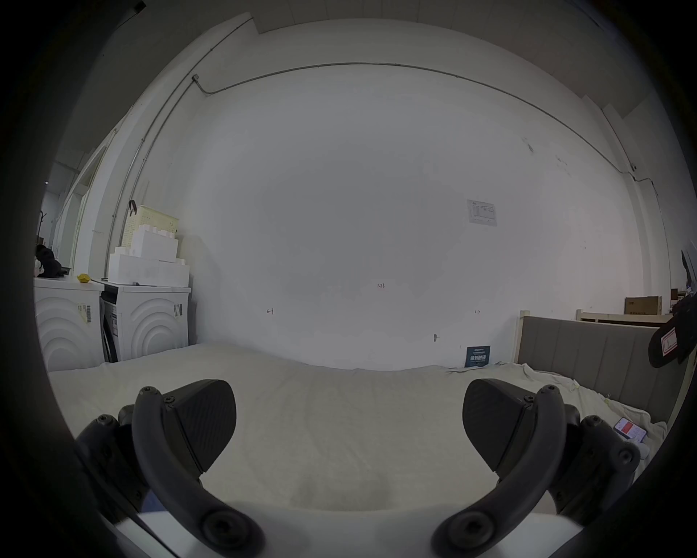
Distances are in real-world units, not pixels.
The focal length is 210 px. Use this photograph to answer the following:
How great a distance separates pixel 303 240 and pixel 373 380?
0.858 metres

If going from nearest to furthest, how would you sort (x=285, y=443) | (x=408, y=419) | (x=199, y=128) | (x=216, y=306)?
(x=285, y=443)
(x=408, y=419)
(x=216, y=306)
(x=199, y=128)

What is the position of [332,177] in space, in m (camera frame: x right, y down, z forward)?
(-0.105, -0.653, 1.209)

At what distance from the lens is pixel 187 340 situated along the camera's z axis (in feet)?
3.480

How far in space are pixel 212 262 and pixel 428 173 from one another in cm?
158.1

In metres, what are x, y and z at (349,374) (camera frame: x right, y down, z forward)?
(0.003, 0.470, 0.953)

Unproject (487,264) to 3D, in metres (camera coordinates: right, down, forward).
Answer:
(0.866, -0.094, 1.104)

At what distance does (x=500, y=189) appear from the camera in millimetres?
1120

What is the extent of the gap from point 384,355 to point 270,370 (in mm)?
620

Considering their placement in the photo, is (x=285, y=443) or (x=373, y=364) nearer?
(x=285, y=443)

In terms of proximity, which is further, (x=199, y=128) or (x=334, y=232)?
(x=199, y=128)

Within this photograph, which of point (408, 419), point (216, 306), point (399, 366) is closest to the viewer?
point (408, 419)

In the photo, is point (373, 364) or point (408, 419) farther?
point (373, 364)

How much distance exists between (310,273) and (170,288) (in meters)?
0.894

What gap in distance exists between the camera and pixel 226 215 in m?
1.252

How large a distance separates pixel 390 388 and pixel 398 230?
0.849m

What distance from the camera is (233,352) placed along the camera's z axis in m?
1.012

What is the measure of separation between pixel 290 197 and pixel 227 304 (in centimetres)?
81.4

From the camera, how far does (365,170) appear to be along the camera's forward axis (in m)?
1.199

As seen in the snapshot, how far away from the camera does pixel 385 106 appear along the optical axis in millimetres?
1233

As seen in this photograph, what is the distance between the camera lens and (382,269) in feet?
3.764

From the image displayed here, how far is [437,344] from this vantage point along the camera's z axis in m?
1.089

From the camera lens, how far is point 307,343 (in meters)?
1.140
